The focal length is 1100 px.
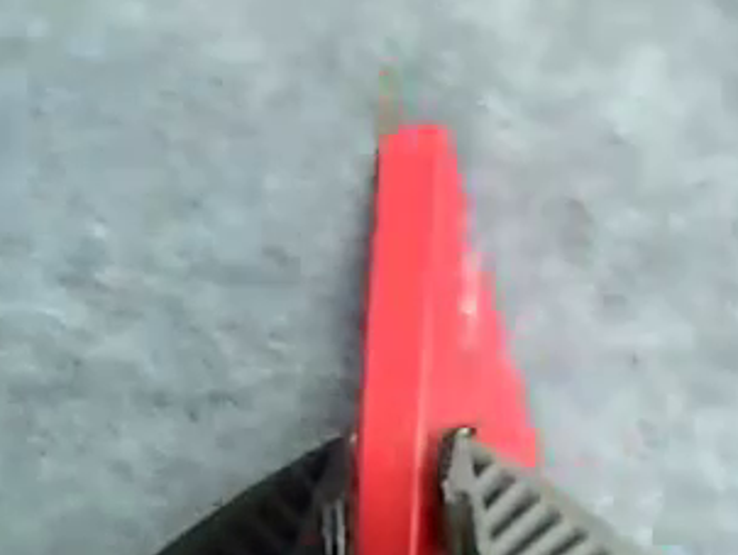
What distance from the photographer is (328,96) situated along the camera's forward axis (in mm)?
108

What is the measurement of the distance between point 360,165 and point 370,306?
0.048 feet

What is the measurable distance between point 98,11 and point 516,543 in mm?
64

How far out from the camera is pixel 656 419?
12.5cm

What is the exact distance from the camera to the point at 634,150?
108mm

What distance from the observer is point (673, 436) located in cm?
12.5

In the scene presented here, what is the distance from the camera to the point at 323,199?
0.371 feet

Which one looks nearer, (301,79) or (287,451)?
(301,79)

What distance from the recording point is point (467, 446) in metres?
0.118

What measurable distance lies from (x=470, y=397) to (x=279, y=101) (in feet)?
0.125

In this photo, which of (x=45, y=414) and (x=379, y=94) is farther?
(x=45, y=414)

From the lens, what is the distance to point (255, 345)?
12.3 cm

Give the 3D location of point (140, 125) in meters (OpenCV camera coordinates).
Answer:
(-0.023, -0.015, 0.111)

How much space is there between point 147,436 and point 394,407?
3.3cm

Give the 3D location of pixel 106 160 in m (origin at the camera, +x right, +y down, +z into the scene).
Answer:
(-0.026, -0.012, 0.113)

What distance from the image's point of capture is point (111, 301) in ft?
0.399

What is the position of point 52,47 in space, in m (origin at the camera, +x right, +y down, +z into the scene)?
(-0.030, -0.022, 0.108)

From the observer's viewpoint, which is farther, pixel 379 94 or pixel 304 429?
pixel 304 429

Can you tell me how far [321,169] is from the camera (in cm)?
11.2

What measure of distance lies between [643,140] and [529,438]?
0.038 metres

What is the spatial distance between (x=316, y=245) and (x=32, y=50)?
33 millimetres
